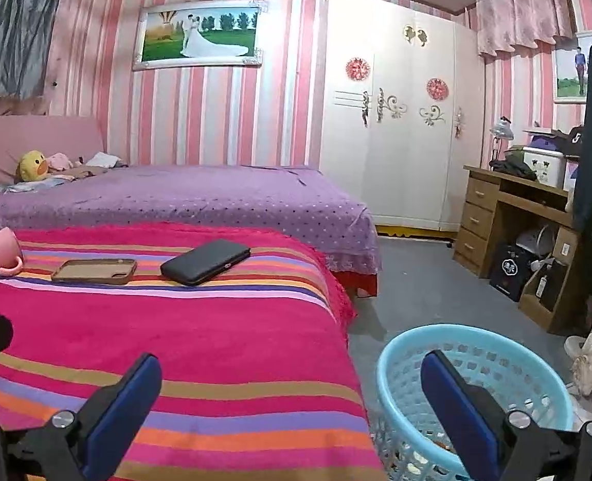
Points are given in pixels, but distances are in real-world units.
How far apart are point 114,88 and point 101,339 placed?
11.076 feet

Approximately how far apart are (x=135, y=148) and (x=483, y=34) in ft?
12.060

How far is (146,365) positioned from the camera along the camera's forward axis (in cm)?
9.3

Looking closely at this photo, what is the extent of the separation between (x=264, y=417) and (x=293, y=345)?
103 millimetres

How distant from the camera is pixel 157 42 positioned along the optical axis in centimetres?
256.9

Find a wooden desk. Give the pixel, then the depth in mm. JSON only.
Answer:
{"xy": [517, 227], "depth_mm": 1815}

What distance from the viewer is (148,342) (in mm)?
302

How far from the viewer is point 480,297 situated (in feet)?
5.370

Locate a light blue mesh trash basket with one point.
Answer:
(509, 378)

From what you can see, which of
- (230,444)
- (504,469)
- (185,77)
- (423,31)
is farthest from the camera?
(185,77)

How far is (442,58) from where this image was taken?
7.640 ft

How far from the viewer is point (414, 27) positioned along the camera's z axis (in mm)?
2233

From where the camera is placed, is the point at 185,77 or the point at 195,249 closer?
the point at 195,249

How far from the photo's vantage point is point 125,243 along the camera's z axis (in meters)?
0.554

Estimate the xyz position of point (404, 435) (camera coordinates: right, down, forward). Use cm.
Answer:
(9.1, 16.0, 21.5)

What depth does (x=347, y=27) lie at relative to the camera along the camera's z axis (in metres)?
2.210

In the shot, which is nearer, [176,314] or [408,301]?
[176,314]

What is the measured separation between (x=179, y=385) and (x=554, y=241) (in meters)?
2.008

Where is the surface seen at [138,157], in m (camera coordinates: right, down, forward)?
(-1.620, -0.880, 2.928)
